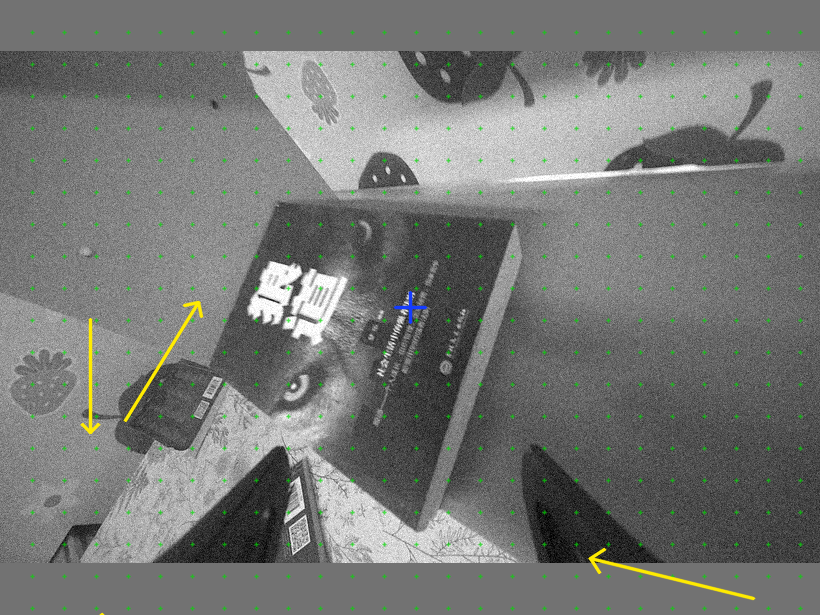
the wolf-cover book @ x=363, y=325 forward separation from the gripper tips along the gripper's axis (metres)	0.085
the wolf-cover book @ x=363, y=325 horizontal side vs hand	left
